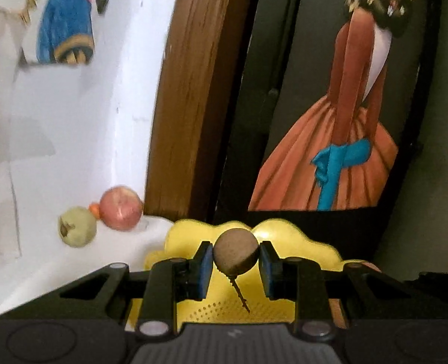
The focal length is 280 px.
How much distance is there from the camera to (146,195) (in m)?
0.454

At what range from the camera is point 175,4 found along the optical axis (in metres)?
0.347

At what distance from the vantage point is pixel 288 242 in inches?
11.09

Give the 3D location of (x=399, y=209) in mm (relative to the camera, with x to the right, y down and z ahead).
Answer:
(921, 149, 1240)

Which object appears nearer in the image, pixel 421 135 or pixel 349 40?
pixel 349 40

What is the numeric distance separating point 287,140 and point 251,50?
25.0 centimetres

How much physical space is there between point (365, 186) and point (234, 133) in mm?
561

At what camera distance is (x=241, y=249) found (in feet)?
0.444

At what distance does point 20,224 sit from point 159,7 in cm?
35.6

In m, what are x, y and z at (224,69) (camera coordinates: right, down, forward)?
(-0.001, -0.199, 0.459)

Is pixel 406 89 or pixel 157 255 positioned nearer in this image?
pixel 157 255

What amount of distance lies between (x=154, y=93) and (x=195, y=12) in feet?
0.454

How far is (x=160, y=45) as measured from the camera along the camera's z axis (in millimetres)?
376

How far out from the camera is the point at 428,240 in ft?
3.090

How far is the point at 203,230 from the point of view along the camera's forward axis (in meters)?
0.265

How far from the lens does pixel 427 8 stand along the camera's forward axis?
69.7 cm

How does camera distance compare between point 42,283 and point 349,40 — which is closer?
point 42,283
